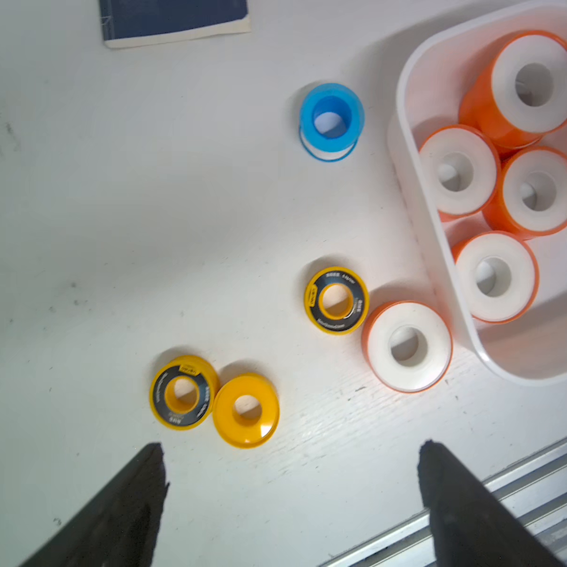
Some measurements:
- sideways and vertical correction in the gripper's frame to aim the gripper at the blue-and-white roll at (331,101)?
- right 2.4 centimeters, up 9.3 centimeters
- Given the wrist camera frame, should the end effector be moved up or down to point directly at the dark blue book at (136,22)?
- up
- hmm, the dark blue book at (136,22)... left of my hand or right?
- left
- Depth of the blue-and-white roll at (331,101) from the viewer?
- approx. 26.9 centimeters
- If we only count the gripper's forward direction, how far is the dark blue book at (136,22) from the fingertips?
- approx. 27.7 centimeters
